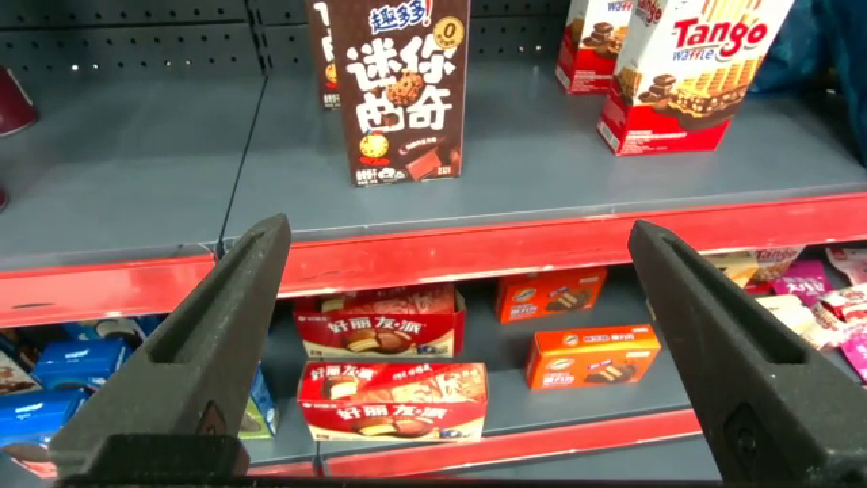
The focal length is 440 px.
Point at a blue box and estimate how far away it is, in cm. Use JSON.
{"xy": [76, 365], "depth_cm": 56.2}
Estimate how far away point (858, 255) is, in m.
0.816
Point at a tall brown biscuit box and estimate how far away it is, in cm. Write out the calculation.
Position in the image: (398, 38)
Edges: (340, 93), (463, 93)
Span in the image = 463 − 340 = 123 px
Real span ≈ 8.8 cm
Depth = focal length × real span / span in the image = 440 × 8.8 / 123 = 31.5 cm
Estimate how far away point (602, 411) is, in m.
0.668
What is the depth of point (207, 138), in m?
0.414
